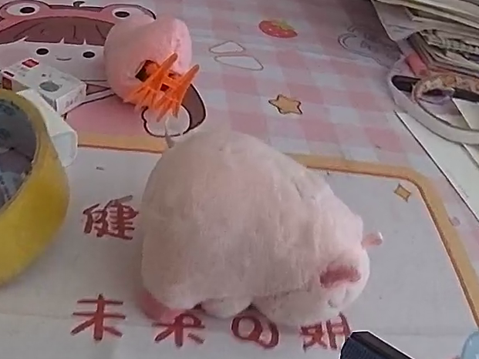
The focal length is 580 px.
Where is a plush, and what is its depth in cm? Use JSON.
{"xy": [241, 229], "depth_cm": 23.3}
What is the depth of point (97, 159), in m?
0.351
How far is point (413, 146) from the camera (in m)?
0.408
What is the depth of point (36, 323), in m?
0.258
